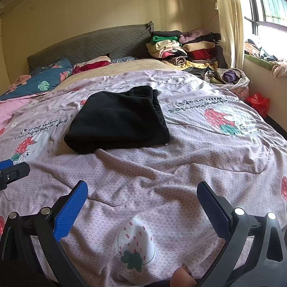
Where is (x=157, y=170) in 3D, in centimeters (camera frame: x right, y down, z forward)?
(2.1, 3.9, 19.8)

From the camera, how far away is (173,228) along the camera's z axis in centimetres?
13.5

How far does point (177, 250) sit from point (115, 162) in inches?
6.18

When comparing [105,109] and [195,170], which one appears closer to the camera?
[195,170]

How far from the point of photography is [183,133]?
0.26 meters

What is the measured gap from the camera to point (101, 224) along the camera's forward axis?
13.9 cm

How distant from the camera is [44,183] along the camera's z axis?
7.50 inches

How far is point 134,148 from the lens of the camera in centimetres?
24.2

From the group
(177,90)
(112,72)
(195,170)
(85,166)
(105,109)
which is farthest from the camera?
(112,72)

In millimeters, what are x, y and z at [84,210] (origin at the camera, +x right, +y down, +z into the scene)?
(-79, 91, 154)

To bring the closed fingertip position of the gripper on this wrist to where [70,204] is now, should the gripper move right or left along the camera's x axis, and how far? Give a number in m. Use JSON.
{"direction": "left", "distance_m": 0.049}

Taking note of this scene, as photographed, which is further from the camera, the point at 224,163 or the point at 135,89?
the point at 135,89

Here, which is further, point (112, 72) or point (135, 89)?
point (112, 72)

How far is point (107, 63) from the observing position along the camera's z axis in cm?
148.1

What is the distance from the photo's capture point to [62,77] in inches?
43.19

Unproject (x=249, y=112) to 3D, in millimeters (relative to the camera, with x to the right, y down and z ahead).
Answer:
(331, -99, 319)

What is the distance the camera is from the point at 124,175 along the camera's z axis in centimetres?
19.9

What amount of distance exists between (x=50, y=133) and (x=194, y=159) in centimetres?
37.6

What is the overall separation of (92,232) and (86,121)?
0.19 m

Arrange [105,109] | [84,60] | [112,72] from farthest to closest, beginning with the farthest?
[84,60], [112,72], [105,109]

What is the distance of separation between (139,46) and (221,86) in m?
1.32

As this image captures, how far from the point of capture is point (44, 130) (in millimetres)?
350

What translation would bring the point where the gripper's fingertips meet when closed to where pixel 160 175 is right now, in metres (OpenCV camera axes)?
(0.023, 0.007, 0.054)

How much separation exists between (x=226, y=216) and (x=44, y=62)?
8.309 ft

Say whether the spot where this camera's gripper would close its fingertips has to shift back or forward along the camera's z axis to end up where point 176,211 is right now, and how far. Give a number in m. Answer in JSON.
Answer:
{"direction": "forward", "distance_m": 0.022}

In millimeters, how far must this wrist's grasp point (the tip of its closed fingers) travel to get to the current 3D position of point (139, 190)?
55

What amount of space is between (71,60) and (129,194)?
2198mm
